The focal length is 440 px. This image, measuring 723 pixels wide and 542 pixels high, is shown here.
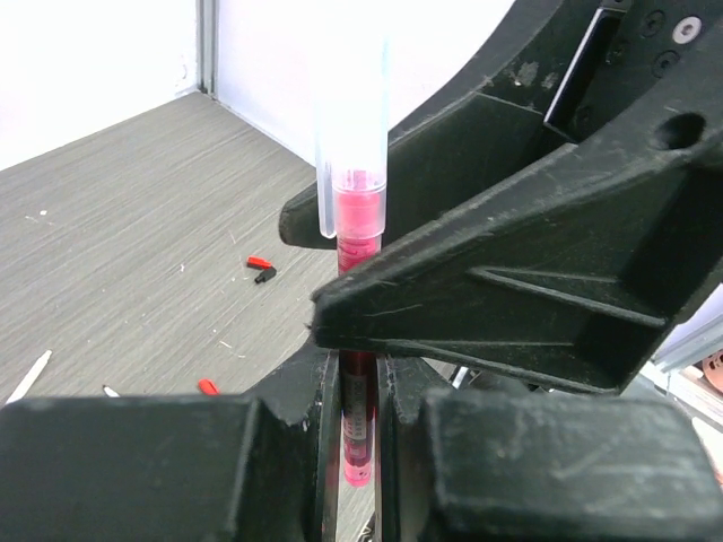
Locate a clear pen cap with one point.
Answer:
[350, 125]

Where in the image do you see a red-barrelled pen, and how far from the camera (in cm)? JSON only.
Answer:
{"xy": [357, 413], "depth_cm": 12.5}

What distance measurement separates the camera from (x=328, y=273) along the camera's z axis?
27.09 inches

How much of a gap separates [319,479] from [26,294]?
616mm

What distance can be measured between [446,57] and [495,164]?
1.920 feet

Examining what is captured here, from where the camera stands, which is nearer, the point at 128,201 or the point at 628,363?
the point at 628,363

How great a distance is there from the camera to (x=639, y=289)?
4.04 inches

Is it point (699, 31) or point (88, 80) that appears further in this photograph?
point (88, 80)

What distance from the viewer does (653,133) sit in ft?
0.276

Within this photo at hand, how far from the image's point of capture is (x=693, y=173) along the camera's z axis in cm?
8.6

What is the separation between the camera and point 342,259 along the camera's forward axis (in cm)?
9.9

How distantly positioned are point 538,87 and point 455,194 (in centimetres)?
3.9

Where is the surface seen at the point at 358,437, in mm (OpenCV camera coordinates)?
(-1, 49, 132)

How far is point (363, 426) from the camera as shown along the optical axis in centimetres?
12.9

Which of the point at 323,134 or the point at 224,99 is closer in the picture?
the point at 323,134

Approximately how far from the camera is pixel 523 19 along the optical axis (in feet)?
0.416

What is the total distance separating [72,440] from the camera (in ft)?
0.108

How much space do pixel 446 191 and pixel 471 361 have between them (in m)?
0.058

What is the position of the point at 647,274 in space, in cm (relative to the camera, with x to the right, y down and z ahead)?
(6.6, 0.0, 10.1)
